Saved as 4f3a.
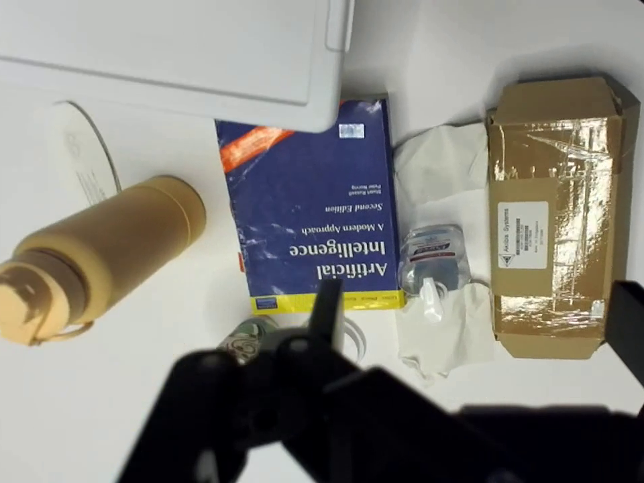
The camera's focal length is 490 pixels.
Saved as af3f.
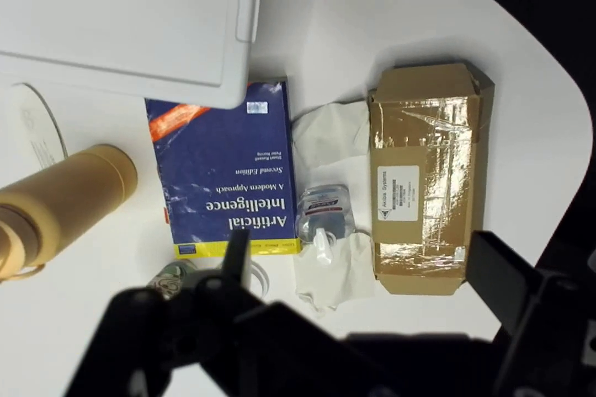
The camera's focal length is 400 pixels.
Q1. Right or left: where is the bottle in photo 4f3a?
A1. left

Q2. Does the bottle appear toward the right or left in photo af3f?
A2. left

